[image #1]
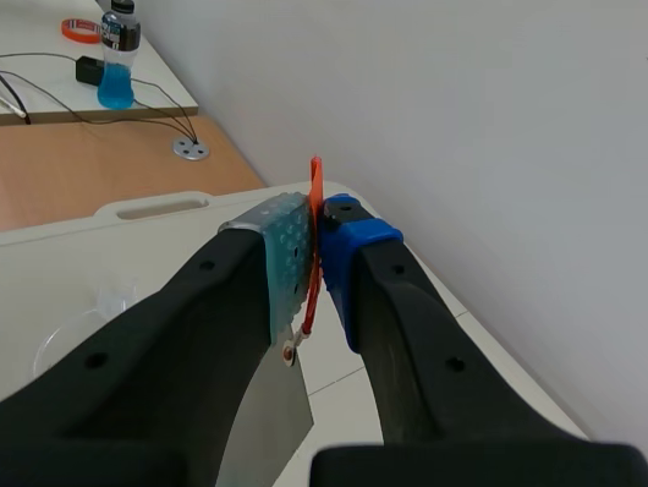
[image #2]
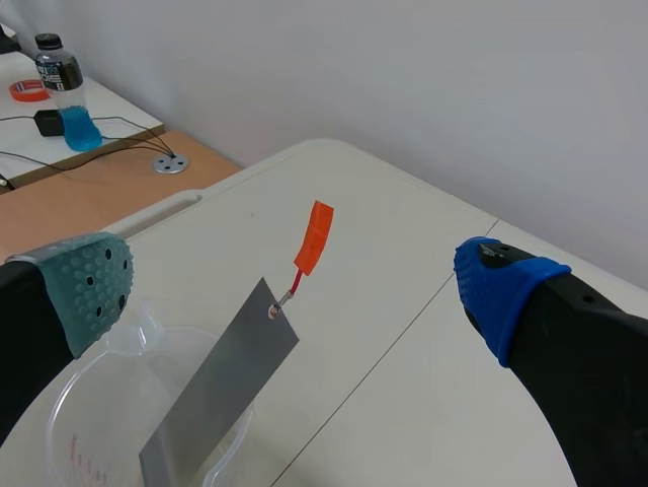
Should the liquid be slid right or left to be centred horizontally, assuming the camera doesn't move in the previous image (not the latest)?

right

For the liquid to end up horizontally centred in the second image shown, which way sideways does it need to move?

right

